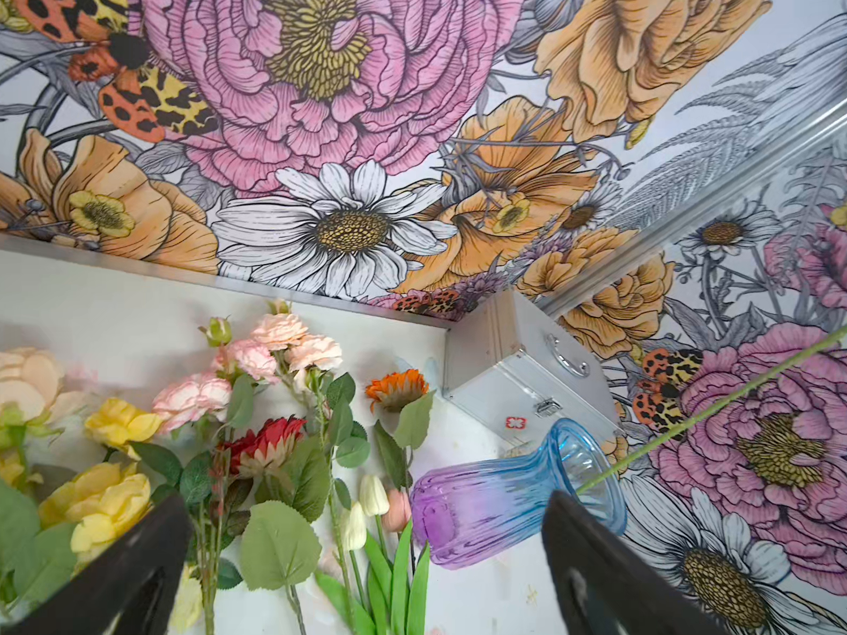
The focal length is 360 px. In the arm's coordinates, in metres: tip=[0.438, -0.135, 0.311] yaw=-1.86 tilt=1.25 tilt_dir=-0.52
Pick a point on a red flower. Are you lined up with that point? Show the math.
Red flower: pixel (261, 449)
Going straight down, the gripper lands at: (151, 601)
Error right in the picture ~ 0.046 m
Error up in the picture ~ 0.104 m
Picture right, in the arm's axes = (cos(yaw), sin(yaw)) = (cos(-1.86), sin(-1.86)) = (-0.285, -0.958)
Picture up, in the arm's axes = (-sin(yaw), cos(yaw)) = (0.958, -0.285)
Move = error right * picture right + error up * picture up = 0.046 * (-0.285, -0.958) + 0.104 * (0.958, -0.285) = (0.087, -0.074) m
Goal = tip + move = (0.438, -0.135) + (0.087, -0.074) = (0.525, -0.209) m
Distance to move = sqrt(0.087**2 + (-0.074)**2) = 0.114 m
Lined up (within 0.02 m)? 0.114 >= 0.02, so no
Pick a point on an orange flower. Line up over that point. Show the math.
Orange flower: pixel (398, 389)
Going straight down, the gripper lands at: (151, 601)
Error right in the picture ~ 0.218 m
Error up in the picture ~ 0.221 m
Picture right, in the arm's axes = (cos(yaw), sin(yaw)) = (cos(-1.86), sin(-1.86)) = (-0.285, -0.958)
Picture up, in the arm's axes = (-sin(yaw), cos(yaw)) = (0.958, -0.285)
Move = error right * picture right + error up * picture up = 0.218 * (-0.285, -0.958) + 0.221 * (0.958, -0.285) = (0.150, -0.272) m
Goal = tip + move = (0.438, -0.135) + (0.150, -0.272) = (0.588, -0.407) m
Distance to move = sqrt(0.150**2 + (-0.272)**2) = 0.311 m
Lined up before the move (within 0.02 m)? 0.311 >= 0.02, so no
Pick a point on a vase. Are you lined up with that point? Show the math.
Vase: pixel (476, 503)
Going straight down, the gripper lands at: (151, 601)
Error right in the picture ~ 0.284 m
Error up in the picture ~ 0.088 m
Picture right, in the arm's axes = (cos(yaw), sin(yaw)) = (cos(-1.86), sin(-1.86)) = (-0.285, -0.958)
Picture up, in the arm's axes = (-sin(yaw), cos(yaw)) = (0.958, -0.285)
Move = error right * picture right + error up * picture up = 0.284 * (-0.285, -0.958) + 0.088 * (0.958, -0.285) = (0.003, -0.297) m
Goal = tip + move = (0.438, -0.135) + (0.003, -0.297) = (0.441, -0.432) m
Distance to move = sqrt(0.003**2 + (-0.297)**2) = 0.297 m
Lined up (within 0.02 m)? 0.297 >= 0.02, so no
